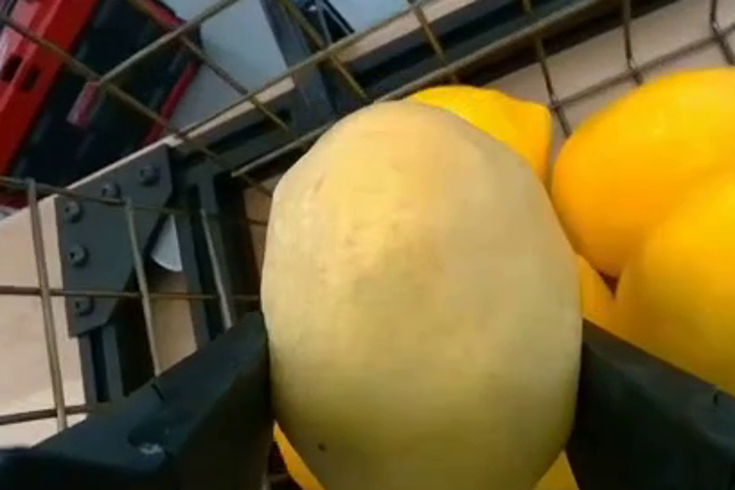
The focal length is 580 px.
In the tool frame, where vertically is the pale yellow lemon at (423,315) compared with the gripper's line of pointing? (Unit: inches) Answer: up: 0.7in
